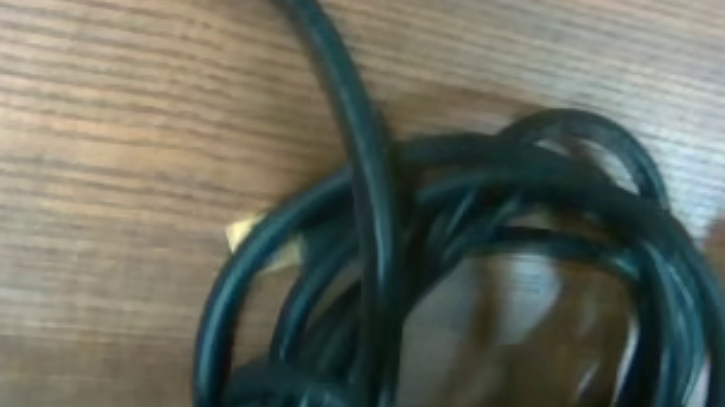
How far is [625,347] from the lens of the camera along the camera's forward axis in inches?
7.70

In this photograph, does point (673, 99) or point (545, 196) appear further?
point (673, 99)

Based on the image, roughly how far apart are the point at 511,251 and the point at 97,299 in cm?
8.9

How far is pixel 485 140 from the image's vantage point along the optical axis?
15.9cm

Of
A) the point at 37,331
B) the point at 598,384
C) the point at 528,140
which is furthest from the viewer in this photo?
the point at 598,384

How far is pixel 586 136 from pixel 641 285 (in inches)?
1.38

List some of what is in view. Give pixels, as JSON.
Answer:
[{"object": "cables", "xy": [504, 326]}]

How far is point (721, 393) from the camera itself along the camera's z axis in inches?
6.96

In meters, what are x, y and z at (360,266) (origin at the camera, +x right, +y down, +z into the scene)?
(-0.001, 0.013, 0.157)

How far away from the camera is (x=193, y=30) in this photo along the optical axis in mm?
146

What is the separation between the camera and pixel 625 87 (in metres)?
0.18

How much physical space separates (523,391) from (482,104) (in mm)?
69

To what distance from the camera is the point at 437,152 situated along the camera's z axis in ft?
0.51

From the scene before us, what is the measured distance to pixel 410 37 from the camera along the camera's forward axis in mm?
162

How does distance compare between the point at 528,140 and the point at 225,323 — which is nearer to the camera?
the point at 225,323

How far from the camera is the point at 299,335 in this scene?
15.4cm

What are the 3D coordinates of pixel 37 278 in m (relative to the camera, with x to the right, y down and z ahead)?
(-0.061, 0.014, 0.141)

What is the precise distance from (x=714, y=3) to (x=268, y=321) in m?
0.12
